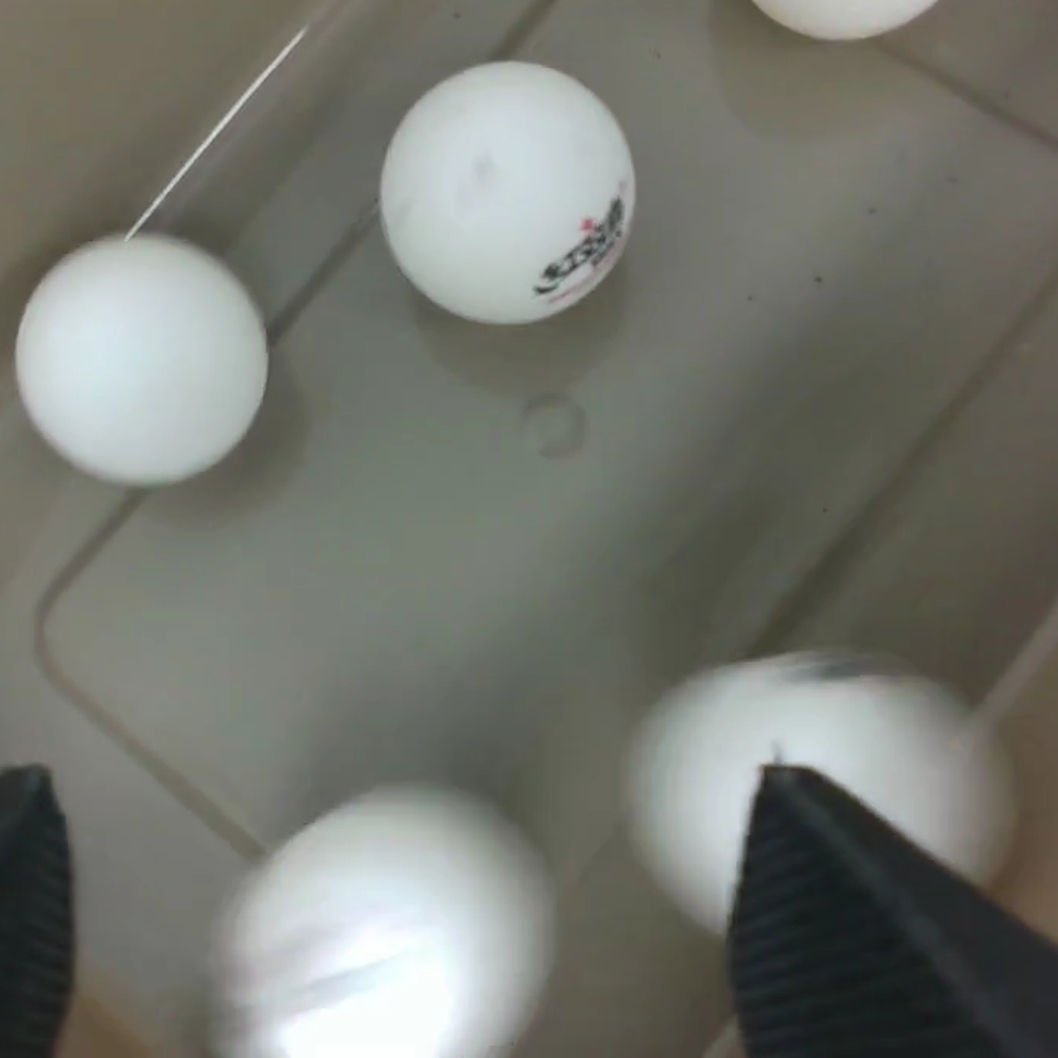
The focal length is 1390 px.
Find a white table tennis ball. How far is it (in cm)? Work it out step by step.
Pixel: (506, 181)
Opposite edges: (508, 62), (508, 322)
Apparent span = 322 − 62 = 260 px
Real span ≈ 3.9 cm
Depth = focal length × real span / apparent span = 1390 × 3.9 / 260 = 20.9 cm
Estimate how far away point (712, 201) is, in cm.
23.7
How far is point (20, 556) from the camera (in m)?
0.245
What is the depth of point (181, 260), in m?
0.215
